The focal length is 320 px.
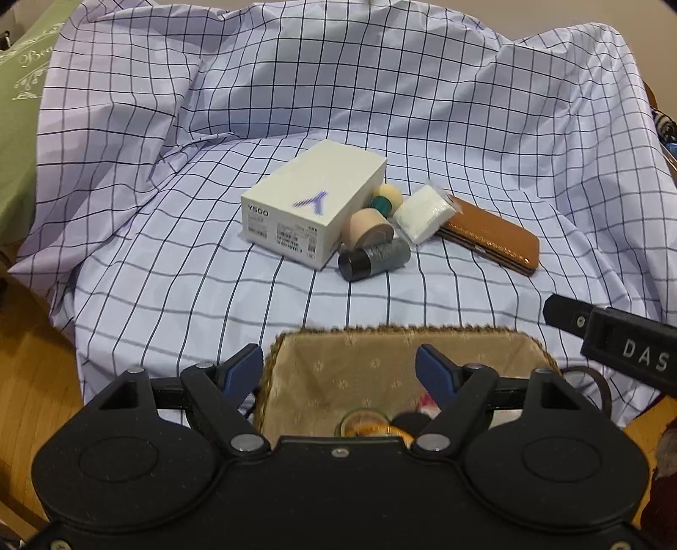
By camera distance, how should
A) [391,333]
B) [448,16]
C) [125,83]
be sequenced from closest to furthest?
[391,333], [125,83], [448,16]

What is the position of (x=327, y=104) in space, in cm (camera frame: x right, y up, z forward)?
(-2.4, 29.2, 47.9)

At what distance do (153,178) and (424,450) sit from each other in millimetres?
442

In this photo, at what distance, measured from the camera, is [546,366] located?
0.22 metres

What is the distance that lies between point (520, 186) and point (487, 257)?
0.24 meters

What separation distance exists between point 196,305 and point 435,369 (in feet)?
0.72

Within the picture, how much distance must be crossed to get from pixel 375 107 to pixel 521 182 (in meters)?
0.29

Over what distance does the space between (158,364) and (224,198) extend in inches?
8.70

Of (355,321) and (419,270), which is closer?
(355,321)

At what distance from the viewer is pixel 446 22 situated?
0.37m

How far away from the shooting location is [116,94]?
28.5 cm

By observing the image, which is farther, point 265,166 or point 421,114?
point 421,114

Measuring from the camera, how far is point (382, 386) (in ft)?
0.84

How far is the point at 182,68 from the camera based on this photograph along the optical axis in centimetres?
38.0

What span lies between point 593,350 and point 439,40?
520 mm

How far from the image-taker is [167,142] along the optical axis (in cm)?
38.2

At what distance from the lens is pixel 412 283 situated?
0.955ft

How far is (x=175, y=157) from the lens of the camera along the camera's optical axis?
38.8cm

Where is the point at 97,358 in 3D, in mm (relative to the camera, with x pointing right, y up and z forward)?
(-229, -77, 222)

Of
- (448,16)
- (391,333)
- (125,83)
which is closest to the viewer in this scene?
(391,333)

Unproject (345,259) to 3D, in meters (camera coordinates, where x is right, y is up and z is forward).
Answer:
(0.003, 0.016, 0.287)

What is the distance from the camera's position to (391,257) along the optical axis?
29.7cm

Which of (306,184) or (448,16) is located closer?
(306,184)
